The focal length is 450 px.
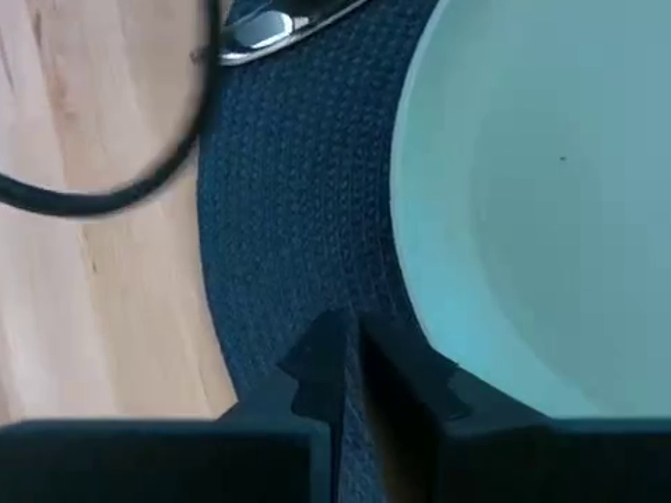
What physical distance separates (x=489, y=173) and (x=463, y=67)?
0.117 ft

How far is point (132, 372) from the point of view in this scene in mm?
192

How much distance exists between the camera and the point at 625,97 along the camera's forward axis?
145 millimetres

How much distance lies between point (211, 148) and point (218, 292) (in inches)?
2.30

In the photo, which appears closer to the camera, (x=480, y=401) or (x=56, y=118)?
(x=480, y=401)

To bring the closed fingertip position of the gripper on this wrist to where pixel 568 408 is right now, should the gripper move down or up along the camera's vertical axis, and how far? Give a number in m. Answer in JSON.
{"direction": "down", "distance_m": 0.029}

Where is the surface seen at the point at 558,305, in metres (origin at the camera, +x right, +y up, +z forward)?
(0.070, -0.017, 0.145)

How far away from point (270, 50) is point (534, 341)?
0.466ft

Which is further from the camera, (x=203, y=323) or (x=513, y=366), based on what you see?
(x=203, y=323)

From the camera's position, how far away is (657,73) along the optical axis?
0.14 m

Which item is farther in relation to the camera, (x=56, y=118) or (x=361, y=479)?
(x=56, y=118)

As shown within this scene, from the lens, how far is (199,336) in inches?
7.26

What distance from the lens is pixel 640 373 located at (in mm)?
140

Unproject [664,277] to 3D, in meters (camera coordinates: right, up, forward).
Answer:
(0.099, -0.008, 0.140)

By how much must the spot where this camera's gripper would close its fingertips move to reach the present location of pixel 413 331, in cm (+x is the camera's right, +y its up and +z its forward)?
(2.3, -0.9, 5.5)

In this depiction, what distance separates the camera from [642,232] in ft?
0.47

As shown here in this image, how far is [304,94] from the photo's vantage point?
174mm

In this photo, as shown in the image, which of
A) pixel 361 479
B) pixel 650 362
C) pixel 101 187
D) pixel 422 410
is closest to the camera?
pixel 422 410

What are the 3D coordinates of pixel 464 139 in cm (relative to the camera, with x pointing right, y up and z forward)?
(4.3, 3.7, 15.2)

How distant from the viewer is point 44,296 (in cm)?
20.2

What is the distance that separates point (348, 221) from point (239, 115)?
6.2cm

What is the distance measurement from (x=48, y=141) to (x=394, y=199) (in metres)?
0.17

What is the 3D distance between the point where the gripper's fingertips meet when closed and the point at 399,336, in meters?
0.02

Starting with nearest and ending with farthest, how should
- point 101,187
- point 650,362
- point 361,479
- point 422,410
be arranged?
1. point 422,410
2. point 650,362
3. point 361,479
4. point 101,187

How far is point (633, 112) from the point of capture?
0.14 metres

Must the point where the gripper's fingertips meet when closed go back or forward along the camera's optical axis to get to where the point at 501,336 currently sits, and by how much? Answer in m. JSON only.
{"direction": "forward", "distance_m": 0.039}

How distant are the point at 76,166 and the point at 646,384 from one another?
0.765 ft
